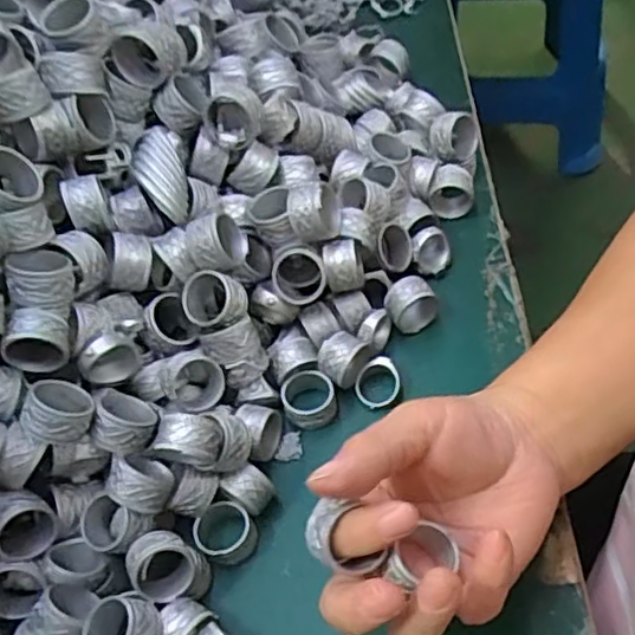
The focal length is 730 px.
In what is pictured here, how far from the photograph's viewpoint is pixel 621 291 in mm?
323

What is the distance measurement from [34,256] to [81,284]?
0.075ft

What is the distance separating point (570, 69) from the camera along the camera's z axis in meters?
1.225

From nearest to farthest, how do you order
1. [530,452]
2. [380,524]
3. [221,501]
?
[380,524] → [530,452] → [221,501]

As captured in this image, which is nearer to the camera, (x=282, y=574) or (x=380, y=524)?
(x=380, y=524)

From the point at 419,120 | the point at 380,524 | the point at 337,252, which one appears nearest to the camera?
the point at 380,524

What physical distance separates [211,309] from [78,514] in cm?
12.6

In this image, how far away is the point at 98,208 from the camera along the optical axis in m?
0.380

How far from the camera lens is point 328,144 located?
0.439 metres

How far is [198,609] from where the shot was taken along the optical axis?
0.317m

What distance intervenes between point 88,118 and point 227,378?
0.476 feet

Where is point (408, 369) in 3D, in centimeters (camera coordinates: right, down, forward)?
(5.1, 3.0, 40.0)

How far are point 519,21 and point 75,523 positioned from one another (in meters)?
1.336

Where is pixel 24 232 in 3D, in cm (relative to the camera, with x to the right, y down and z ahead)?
(-12.8, -3.4, 35.6)

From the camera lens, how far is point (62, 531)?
0.344 m

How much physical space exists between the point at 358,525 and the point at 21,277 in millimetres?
194

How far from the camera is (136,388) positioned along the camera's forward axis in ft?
1.245

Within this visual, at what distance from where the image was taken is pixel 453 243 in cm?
44.8

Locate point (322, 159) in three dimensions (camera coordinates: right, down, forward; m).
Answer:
(0.005, -0.088, 0.444)

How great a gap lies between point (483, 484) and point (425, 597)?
61 mm

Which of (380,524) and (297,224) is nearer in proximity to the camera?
(380,524)

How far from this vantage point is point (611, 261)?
1.135ft

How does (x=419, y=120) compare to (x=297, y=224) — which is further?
(x=419, y=120)
